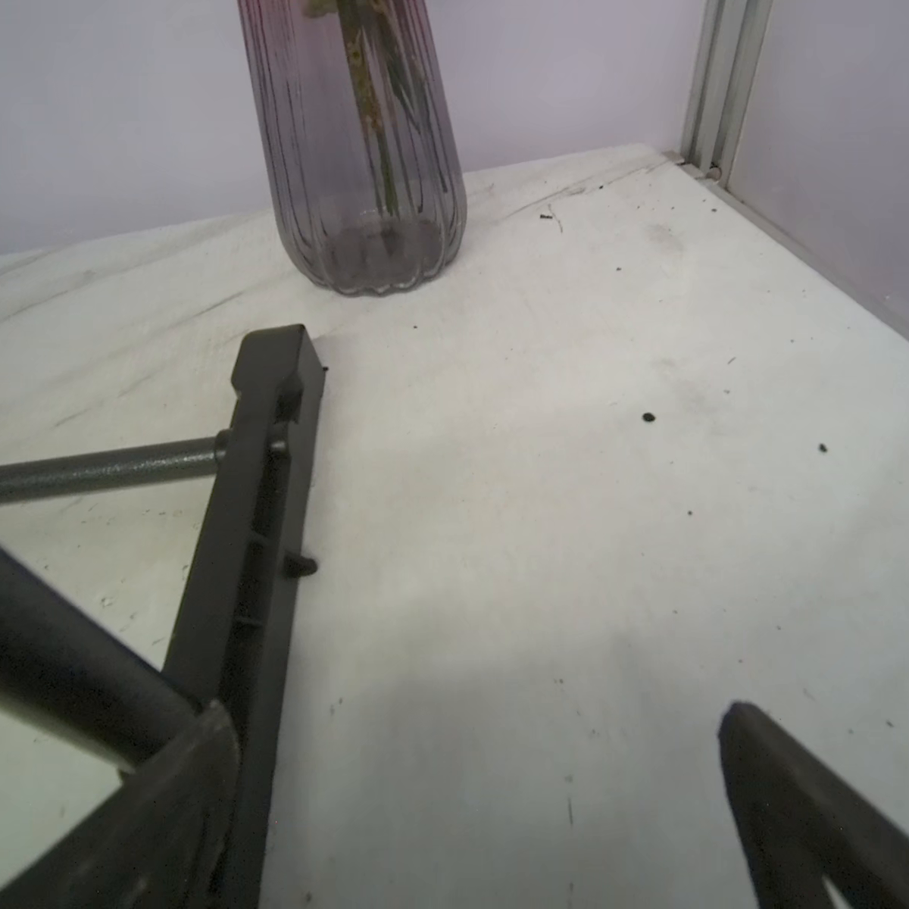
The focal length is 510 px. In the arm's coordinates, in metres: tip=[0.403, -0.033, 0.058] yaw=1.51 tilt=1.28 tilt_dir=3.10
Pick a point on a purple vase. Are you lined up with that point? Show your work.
Purple vase: pixel (360, 157)
Where the gripper would land, going straight down: (487, 800)
Offset right in the picture ≈ -0.053 m
Offset up in the picture ≈ 0.222 m
Picture right, in the arm's axes = (cos(yaw), sin(yaw)) = (cos(1.51), sin(1.51)) = (0.061, 0.998)
Picture up, in the arm's axes = (-sin(yaw), cos(yaw)) = (-0.998, 0.061)
Move = offset right × picture right + offset up × picture up = -0.053 × (0.061, 0.998) + 0.222 × (-0.998, 0.061) = (-0.225, -0.039) m
New position = tip + move = (0.403, -0.033) + (-0.225, -0.039) = (0.178, -0.072) m
Length of the move = √((-0.225)² + (-0.039)²) = 0.228 m
Lined up (within 0.02 m)? 0.228 ≥ 0.02, so no
